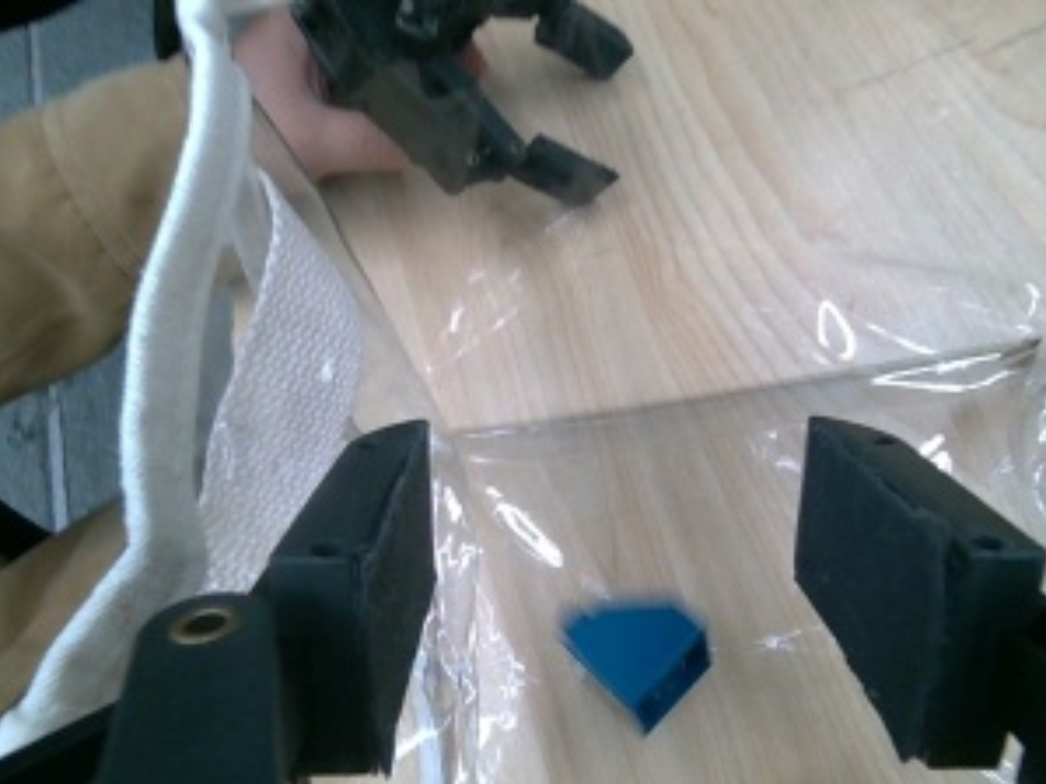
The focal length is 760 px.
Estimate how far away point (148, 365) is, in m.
0.088
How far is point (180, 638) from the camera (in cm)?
6.3
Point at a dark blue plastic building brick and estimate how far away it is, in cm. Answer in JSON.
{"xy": [638, 642], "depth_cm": 25.9}
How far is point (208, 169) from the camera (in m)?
0.104
